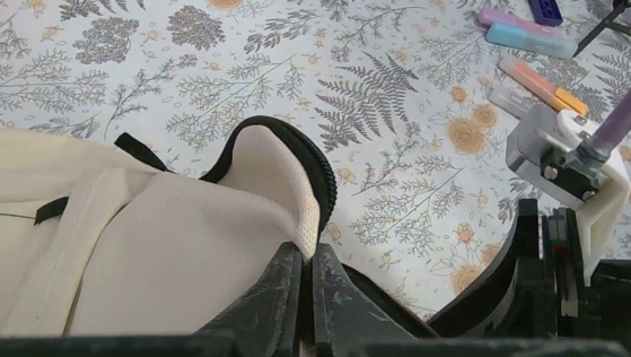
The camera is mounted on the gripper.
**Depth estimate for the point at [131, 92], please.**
The depth is 0.473 meters.

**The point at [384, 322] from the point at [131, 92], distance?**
Close to 0.446 meters.

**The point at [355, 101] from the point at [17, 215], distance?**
Estimated: 0.332 meters.

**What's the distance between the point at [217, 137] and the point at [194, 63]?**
About 0.090 meters, straight-line.

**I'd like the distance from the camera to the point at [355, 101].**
0.527 meters or so.

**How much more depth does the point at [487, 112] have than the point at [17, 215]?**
It's 0.209 meters deeper.

